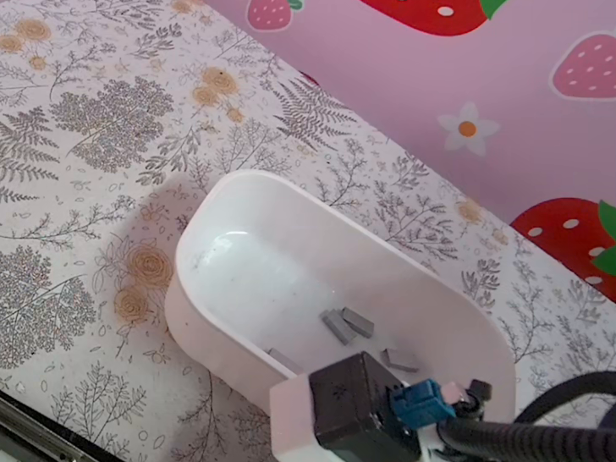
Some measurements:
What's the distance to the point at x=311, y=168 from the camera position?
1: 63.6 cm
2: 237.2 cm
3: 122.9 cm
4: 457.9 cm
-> 1
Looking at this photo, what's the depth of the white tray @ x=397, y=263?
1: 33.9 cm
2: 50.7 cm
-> 2
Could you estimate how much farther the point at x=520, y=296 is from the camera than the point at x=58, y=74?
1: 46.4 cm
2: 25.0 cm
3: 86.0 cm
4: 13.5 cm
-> 4
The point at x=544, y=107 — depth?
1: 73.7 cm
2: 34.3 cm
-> 1
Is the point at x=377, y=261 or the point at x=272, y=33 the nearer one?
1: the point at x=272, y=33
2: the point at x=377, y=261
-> 2
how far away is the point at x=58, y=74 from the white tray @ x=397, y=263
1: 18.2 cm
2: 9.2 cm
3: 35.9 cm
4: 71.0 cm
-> 3
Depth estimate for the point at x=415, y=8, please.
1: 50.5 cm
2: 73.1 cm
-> 2
